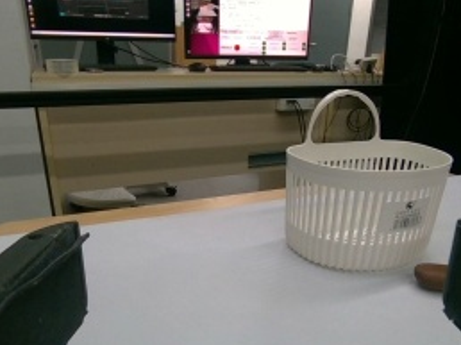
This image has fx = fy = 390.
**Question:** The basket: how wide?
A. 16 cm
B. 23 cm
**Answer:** A.

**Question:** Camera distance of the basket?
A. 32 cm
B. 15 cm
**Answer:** A.

